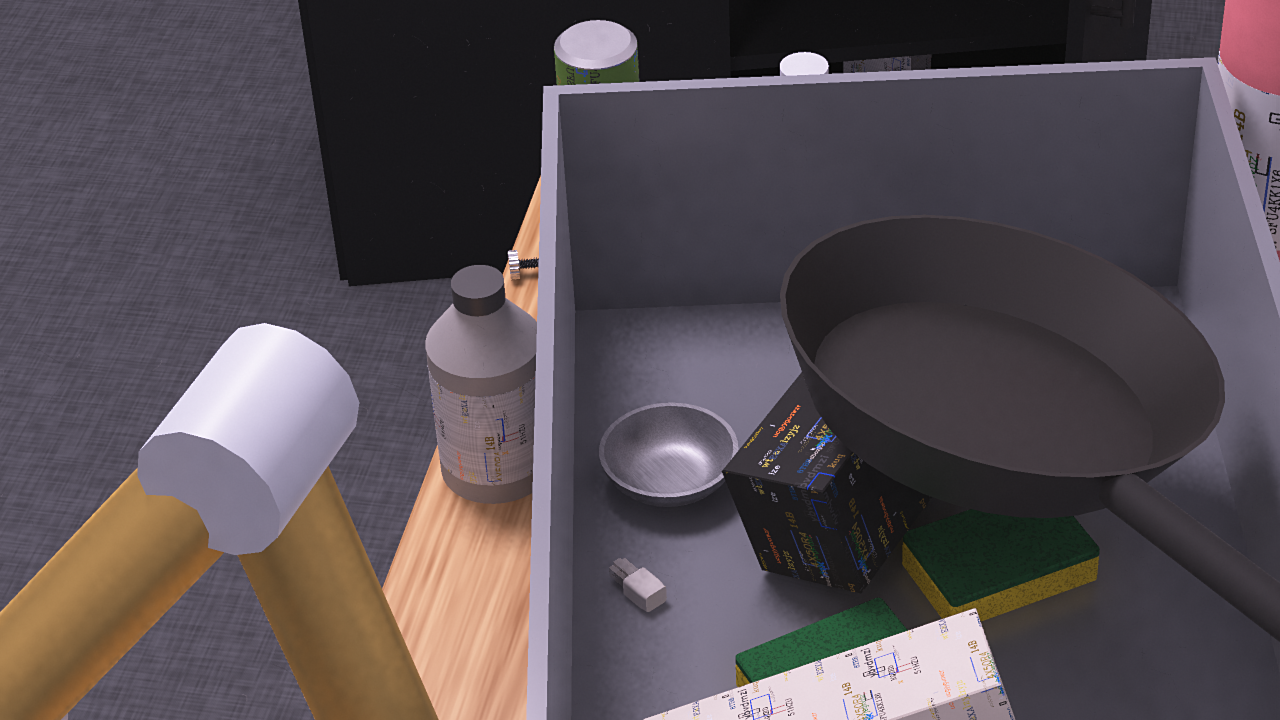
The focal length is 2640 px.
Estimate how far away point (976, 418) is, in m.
1.401
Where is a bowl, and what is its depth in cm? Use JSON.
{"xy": [667, 453], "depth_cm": 156.8}
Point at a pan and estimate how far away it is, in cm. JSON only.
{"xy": [1013, 379], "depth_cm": 143.8}
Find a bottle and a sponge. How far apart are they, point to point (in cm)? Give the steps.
Bottle: at (484, 389), depth ≈ 149.4 cm
Sponge: at (997, 561), depth ≈ 145.8 cm
Difference across the image ≈ 30.0 cm
Depth difference = 149.4 - 145.8 = 3.6 cm
Straight-line distance = √(difference across the image² + depth difference²) = √(30.0² + 3.6²) = 30.2 cm
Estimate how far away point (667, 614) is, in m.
1.474
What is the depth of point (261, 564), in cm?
111.4
